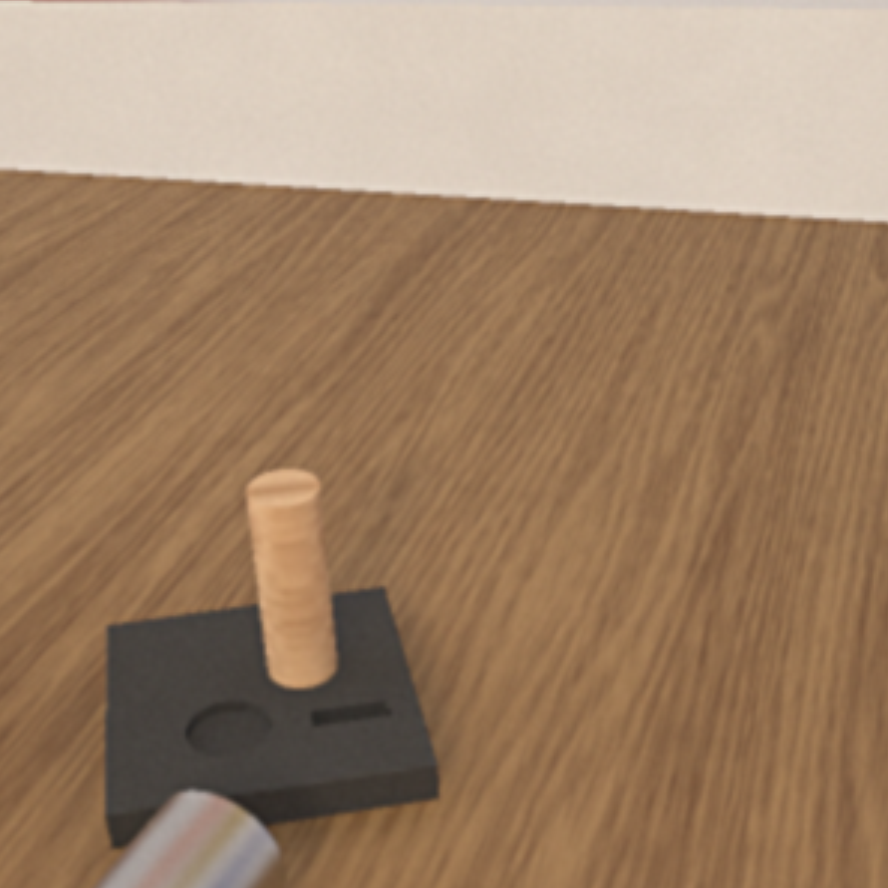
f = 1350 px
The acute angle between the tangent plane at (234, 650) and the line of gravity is 90 deg.
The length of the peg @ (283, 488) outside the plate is 5.6 centimetres.
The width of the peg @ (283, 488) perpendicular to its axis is 1.8 centimetres.
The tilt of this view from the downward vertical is 62 deg.
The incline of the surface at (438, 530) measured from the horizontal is 0 deg.
